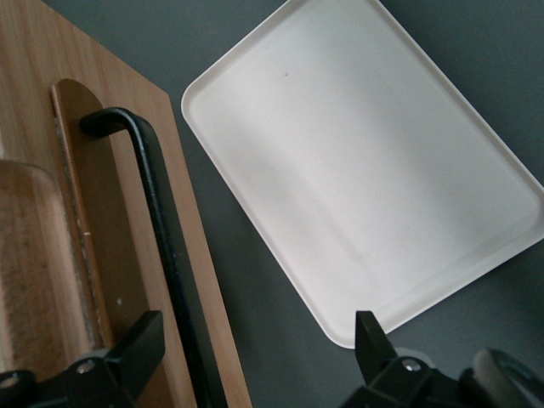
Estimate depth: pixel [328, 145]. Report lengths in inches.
15.4 in
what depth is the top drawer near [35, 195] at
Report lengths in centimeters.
13.6 cm
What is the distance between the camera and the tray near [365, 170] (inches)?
14.9 in
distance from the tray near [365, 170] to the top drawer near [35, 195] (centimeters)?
31.9 cm
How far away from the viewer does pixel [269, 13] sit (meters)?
0.420 m
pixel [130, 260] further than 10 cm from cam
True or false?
True
